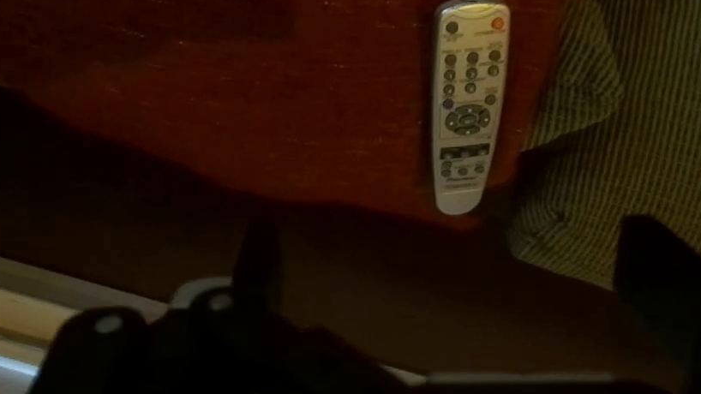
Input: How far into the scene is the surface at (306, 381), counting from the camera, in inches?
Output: 3.5 inches
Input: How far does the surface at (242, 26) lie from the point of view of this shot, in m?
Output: 0.410 metres
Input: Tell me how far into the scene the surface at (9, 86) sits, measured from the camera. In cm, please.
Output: 48.9 centimetres
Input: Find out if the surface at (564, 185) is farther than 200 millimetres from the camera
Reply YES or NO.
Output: YES
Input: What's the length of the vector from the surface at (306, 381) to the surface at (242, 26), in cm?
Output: 35.7 centimetres
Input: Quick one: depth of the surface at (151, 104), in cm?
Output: 45.5 centimetres
